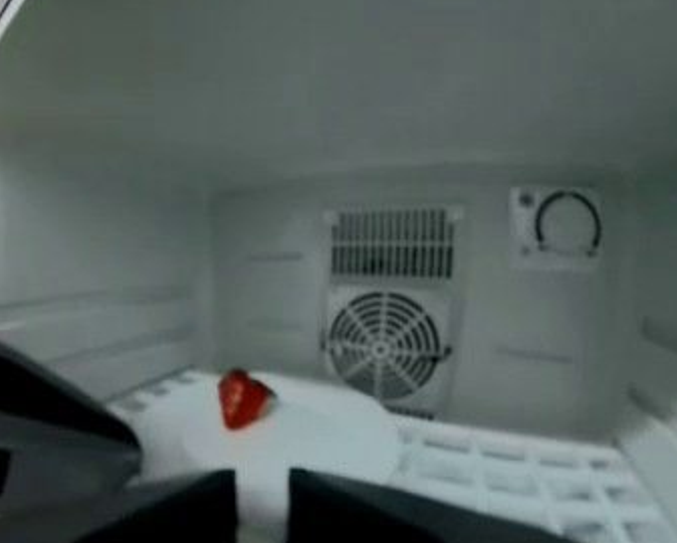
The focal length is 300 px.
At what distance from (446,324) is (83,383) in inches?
10.20

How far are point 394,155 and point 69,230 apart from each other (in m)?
0.218

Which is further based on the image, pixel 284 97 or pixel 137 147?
pixel 137 147

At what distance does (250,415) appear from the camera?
15.4 cm

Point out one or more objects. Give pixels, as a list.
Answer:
- plate [316, 443]

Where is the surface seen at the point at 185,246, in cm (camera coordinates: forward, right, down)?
(25.0, -13.5, -2.6)

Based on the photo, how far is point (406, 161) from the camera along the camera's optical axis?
0.214m

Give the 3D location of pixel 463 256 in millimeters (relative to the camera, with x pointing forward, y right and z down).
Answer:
(212, 85, -11)

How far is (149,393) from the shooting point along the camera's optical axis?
19.6cm

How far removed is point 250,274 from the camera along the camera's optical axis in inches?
10.28

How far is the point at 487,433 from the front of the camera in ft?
0.597

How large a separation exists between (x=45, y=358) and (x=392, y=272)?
0.804 feet

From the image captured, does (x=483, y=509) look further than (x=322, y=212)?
No

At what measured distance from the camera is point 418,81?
0.408ft

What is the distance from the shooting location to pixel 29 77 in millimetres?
76

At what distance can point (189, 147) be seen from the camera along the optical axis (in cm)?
17.6

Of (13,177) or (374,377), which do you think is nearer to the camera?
(13,177)

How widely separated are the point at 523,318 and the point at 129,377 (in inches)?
11.50
